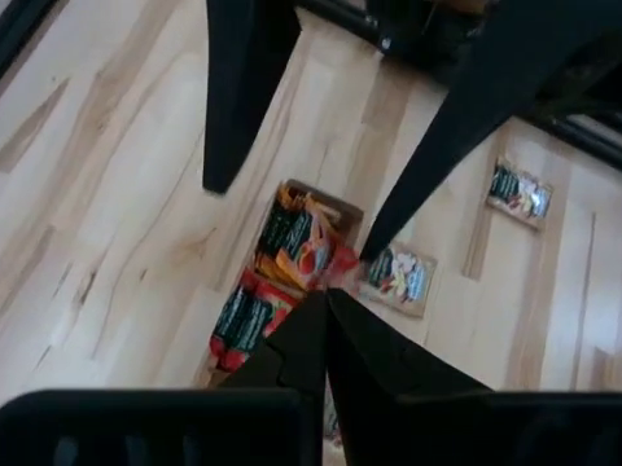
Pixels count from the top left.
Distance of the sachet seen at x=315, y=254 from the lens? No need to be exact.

35cm.

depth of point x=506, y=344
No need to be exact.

43cm.

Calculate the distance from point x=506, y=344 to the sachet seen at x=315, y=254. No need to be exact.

23cm.

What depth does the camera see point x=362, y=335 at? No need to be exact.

8cm.

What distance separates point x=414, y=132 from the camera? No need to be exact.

47cm.

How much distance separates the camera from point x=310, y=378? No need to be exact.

6cm.

